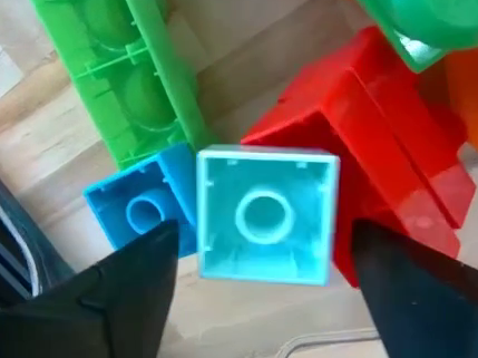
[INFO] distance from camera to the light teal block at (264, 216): 0.089 meters
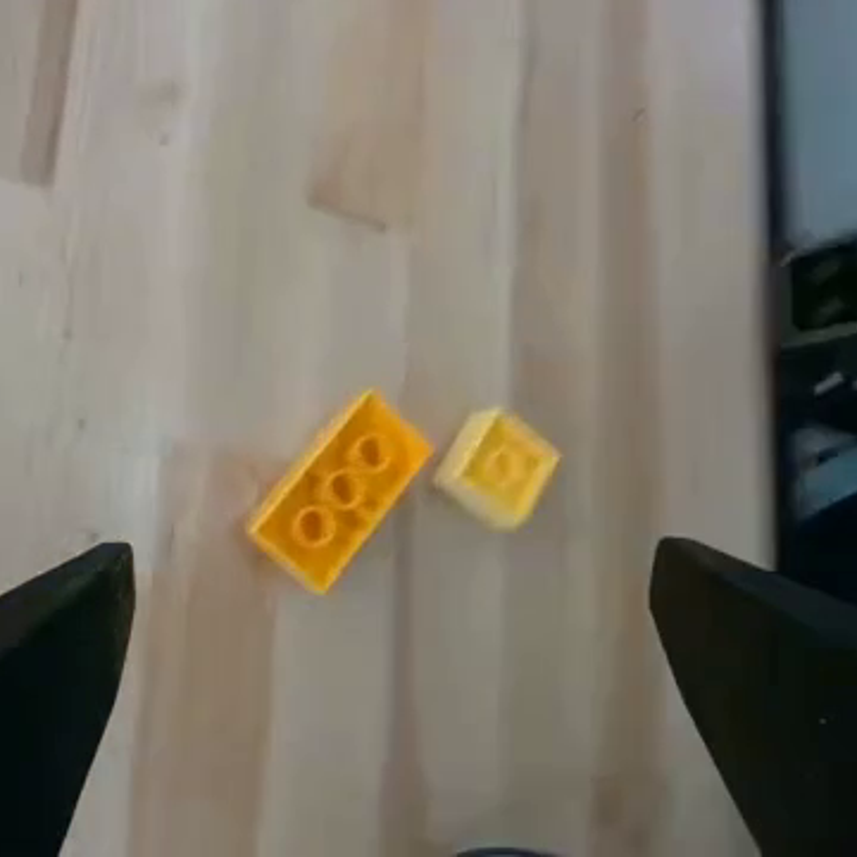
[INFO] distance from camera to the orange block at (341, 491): 0.259 meters
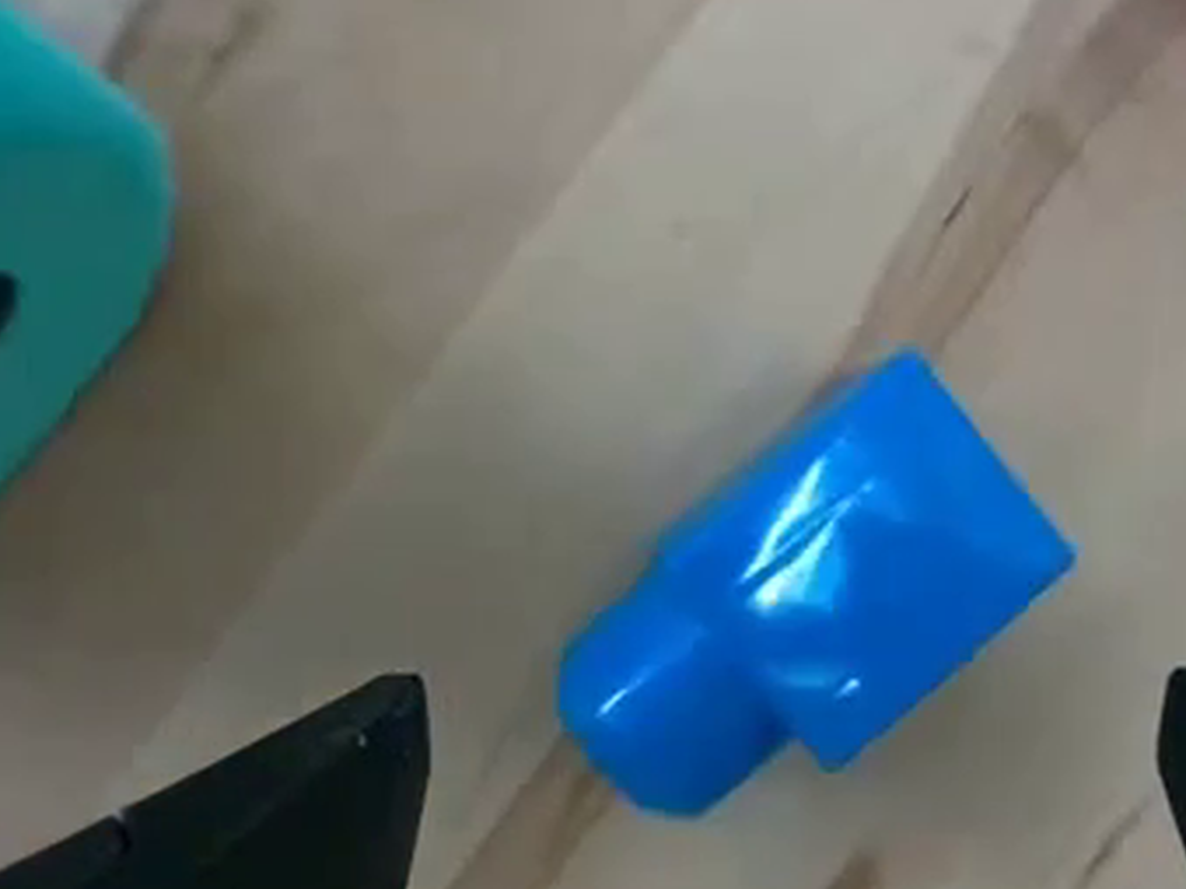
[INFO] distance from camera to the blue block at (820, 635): 0.126 meters
